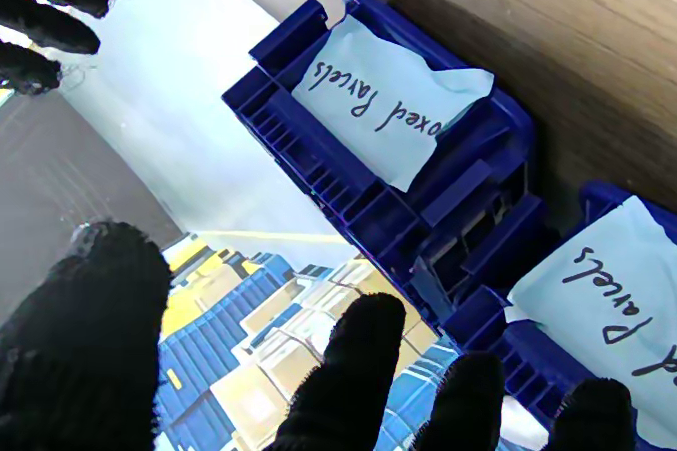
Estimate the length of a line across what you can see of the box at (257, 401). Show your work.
Physical span ≈ 6.3 cm
Opposite edges: (231, 420), (276, 388)
Span in the image = √((276 − 231)² + (420 − 388)²) = 55 px
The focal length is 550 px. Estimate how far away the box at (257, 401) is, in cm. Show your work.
Depth = focal length × physical span / span in the image = 550 × 6.3 / 55 = 63.0 cm
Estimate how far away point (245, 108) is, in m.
0.409
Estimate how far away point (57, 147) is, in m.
0.913
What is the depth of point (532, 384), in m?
0.281
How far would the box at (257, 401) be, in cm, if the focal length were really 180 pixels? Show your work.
Depth = focal length × physical span / span in the image = 180 × 6.3 / 55 = 20.6 cm
